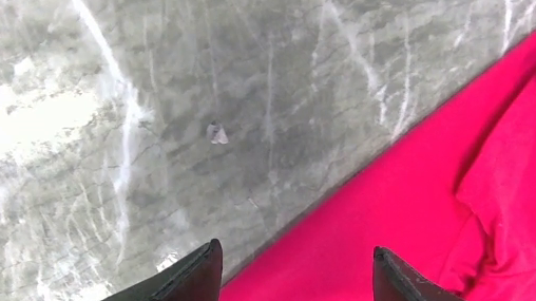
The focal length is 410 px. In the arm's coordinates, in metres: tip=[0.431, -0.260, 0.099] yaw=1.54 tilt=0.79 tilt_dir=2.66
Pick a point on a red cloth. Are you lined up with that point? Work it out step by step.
Red cloth: at (515, 198)
Where the gripper would land if lowered straight down: (241, 211)
Gap right in the image: about 0.176 m
Gap up in the image: about 0.001 m
Image right, in the arm's axes = (cos(yaw), sin(yaw)) = (cos(1.54), sin(1.54)) = (0.031, 1.000)
Image up, in the arm's axes = (-sin(yaw), cos(yaw)) = (-1.000, 0.031)
Move = gap right * image right + gap up * image up = 0.176 * (0.031, 1.000) + 0.001 * (-1.000, 0.031) = (0.004, 0.176) m
Goal = tip + move = (0.431, -0.260) + (0.004, 0.176) = (0.435, -0.084) m
Length of the move = sqrt(0.004^2 + 0.176^2) = 0.176 m
Lined up (within 0.02 m)? 0.176 >= 0.02, so no
